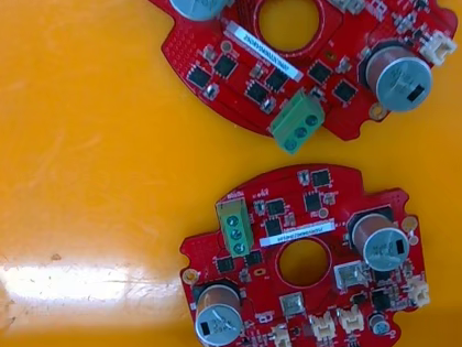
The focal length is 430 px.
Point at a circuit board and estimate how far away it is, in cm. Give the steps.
Location: (239, 284)
Endpoints: (189, 305), (420, 243)
Size in the image = √((420 - 189)² + (305 - 243)²) = 239 px
Actual size ≈ 9.1 cm
Distance = focal length · actual size / size in the image = 430 · 9.1 / 239 = 16.4 cm
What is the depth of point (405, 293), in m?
0.17
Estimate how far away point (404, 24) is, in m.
0.13
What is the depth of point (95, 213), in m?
0.15
